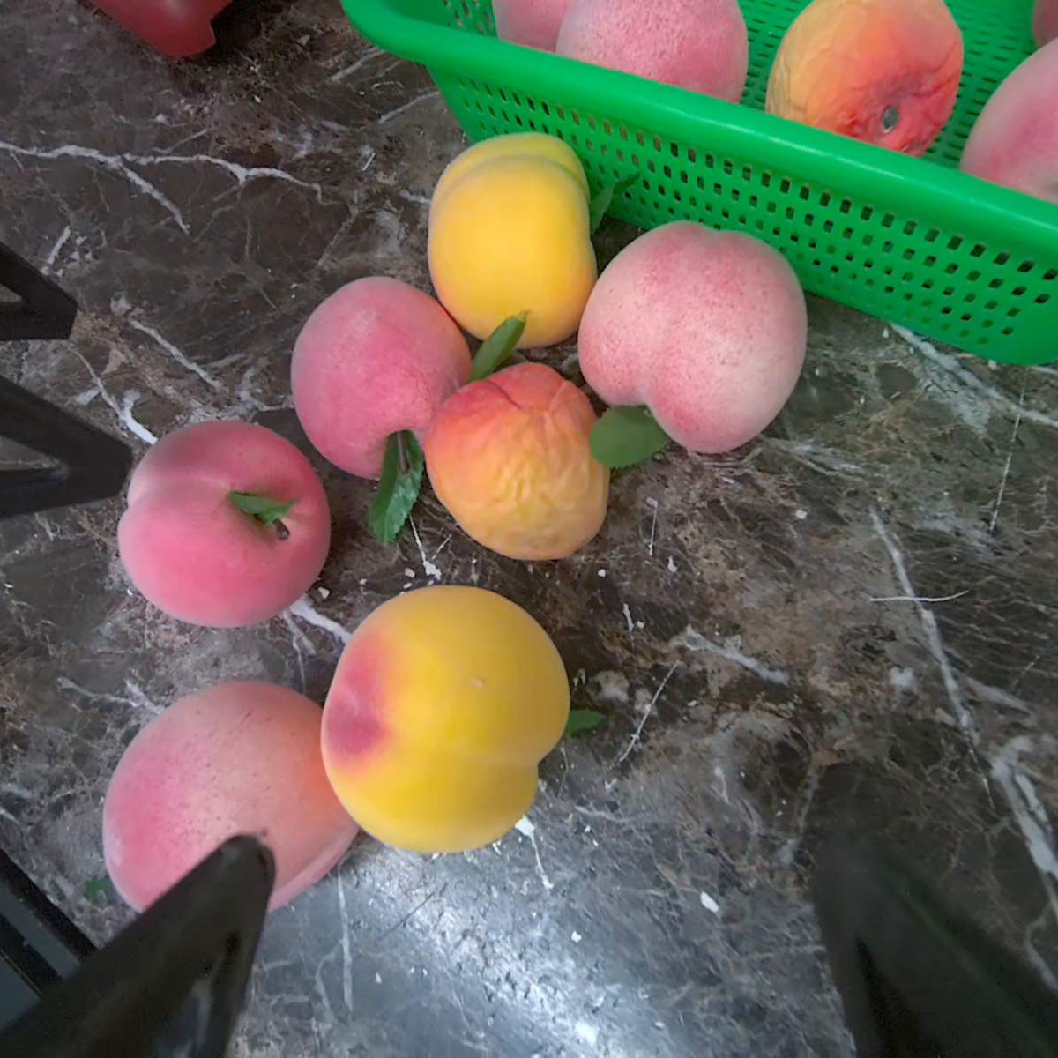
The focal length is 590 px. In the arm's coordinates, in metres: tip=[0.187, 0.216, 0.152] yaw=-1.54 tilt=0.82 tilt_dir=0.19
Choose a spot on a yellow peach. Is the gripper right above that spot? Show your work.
Yellow peach: pixel (448, 699)
Going straight down, the gripper lands at: (612, 797)
Offset right in the picture ≈ -0.042 m
Offset up in the picture ≈ 0.029 m
Picture right, in the arm's axes = (cos(yaw), sin(yaw)) = (cos(-1.54), sin(-1.54)) = (0.031, -1.000)
Picture up, in the arm's axes = (-sin(yaw), cos(yaw)) = (1.000, 0.031)
Move = offset right * picture right + offset up * picture up = -0.042 * (0.031, -1.000) + 0.029 * (1.000, 0.031) = (0.028, 0.043) m
Goal = tip + move = (0.187, 0.216) + (0.028, 0.043) = (0.215, 0.259) m
Length of the move = sqrt(0.028^2 + 0.043^2) = 0.051 m
Lined up (within 0.02 m)? 0.051 >= 0.02, so no
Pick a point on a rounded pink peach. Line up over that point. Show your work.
Rounded pink peach: pixel (377, 350)
Going straight down, the gripper lands at: (612, 797)
Offset right in the picture ≈ -0.077 m
Offset up in the picture ≈ 0.147 m
Picture right, in the arm's axes = (cos(yaw), sin(yaw)) = (cos(-1.54), sin(-1.54)) = (0.031, -1.000)
Picture up, in the arm's axes = (-sin(yaw), cos(yaw)) = (1.000, 0.031)
Move = offset right * picture right + offset up * picture up = -0.077 * (0.031, -1.000) + 0.147 * (1.000, 0.031) = (0.145, 0.082) m
Goal = tip + move = (0.187, 0.216) + (0.145, 0.082) = (0.332, 0.298) m
Length of the move = sqrt(0.145^2 + 0.082^2) = 0.167 m
Already lined up (within 0.02 m)? 0.167 >= 0.02, so no
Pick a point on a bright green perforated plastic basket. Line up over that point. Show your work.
Bright green perforated plastic basket: pixel (971, 262)
Going straight down, the gripper lands at: (612, 797)
Offset right in the picture ≈ 0.130 m
Offset up in the picture ≈ 0.160 m
Picture right, in the arm's axes = (cos(yaw), sin(yaw)) = (cos(-1.54), sin(-1.54)) = (0.031, -1.000)
Picture up, in the arm's axes = (-sin(yaw), cos(yaw)) = (1.000, 0.031)
Move = offset right * picture right + offset up * picture up = 0.130 * (0.031, -1.000) + 0.160 * (1.000, 0.031) = (0.164, -0.125) m
Goal = tip + move = (0.187, 0.216) + (0.164, -0.125) = (0.351, 0.091) m
Length of the move = sqrt(0.164^2 + (-0.125)^2) = 0.206 m
Already lined up (within 0.02 m)? 0.206 >= 0.02, so no
